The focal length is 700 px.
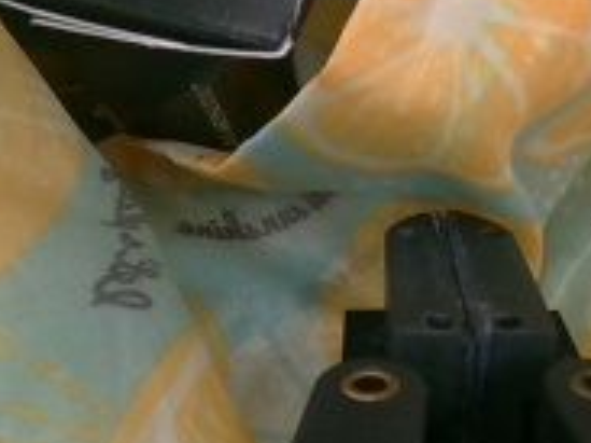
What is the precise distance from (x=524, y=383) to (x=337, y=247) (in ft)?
0.118

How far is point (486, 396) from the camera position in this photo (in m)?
0.077

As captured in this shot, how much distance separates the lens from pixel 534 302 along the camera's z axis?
0.264 ft

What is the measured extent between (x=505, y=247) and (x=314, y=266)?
0.028 meters

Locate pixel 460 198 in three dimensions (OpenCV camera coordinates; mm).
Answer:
(24, -3, 99)

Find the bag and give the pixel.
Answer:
(463, 24)

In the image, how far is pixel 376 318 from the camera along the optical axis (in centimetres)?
9.0

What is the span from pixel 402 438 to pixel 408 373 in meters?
0.011

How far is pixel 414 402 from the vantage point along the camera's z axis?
0.227 feet

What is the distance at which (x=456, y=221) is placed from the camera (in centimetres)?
9.8

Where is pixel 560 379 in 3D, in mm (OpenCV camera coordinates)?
(28, 17, 70)

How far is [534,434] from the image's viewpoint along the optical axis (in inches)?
3.01

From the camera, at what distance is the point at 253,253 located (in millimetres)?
106

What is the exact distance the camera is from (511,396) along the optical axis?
0.077 metres
